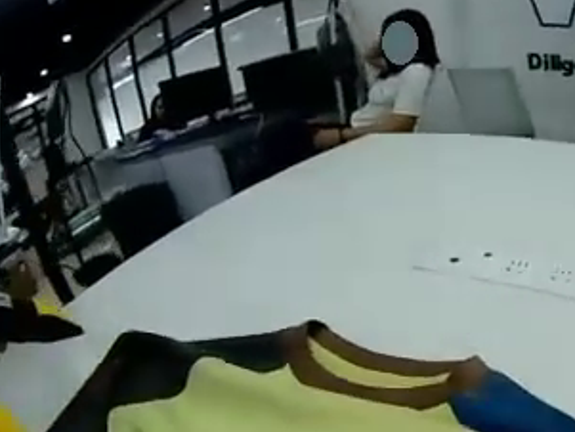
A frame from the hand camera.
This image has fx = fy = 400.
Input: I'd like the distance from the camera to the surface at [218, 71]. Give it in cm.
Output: 289 cm.
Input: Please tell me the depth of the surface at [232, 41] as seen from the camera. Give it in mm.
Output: 4004 mm.
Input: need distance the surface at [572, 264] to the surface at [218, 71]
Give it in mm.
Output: 2944 mm.
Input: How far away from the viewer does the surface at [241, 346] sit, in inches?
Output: 12 in.
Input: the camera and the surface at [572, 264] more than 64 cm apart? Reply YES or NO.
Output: NO.
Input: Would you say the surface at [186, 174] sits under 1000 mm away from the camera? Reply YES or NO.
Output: NO.
